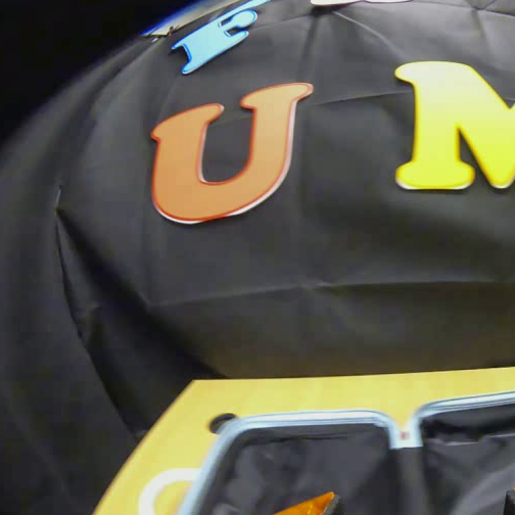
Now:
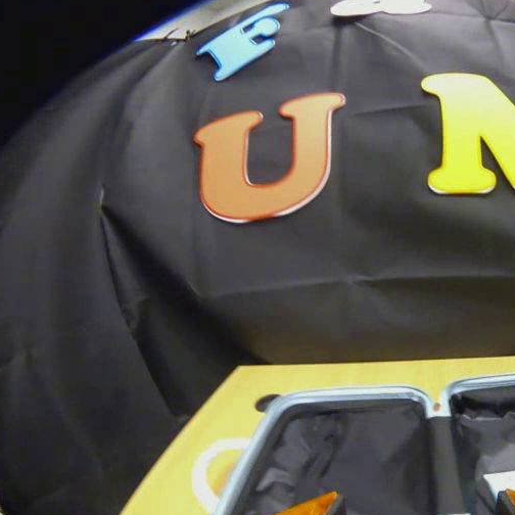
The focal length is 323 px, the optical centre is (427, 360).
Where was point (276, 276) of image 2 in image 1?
[230, 282]
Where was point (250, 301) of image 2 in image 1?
[204, 310]
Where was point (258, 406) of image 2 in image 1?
[211, 426]
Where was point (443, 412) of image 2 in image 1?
[412, 441]
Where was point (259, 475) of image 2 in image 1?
[209, 510]
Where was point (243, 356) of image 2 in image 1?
[198, 369]
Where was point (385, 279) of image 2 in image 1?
[348, 285]
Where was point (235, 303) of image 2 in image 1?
[188, 313]
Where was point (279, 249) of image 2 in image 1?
[233, 253]
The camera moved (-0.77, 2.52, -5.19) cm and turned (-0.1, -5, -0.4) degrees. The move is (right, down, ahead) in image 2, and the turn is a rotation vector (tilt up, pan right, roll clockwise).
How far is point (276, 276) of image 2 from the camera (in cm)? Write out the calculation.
In image 1: (230, 282)
Lens distortion: too large to triangulate
Depth: about 51.9 cm
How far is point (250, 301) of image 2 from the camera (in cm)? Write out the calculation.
In image 1: (204, 310)
Lens distortion: too large to triangulate
Depth: about 53.8 cm
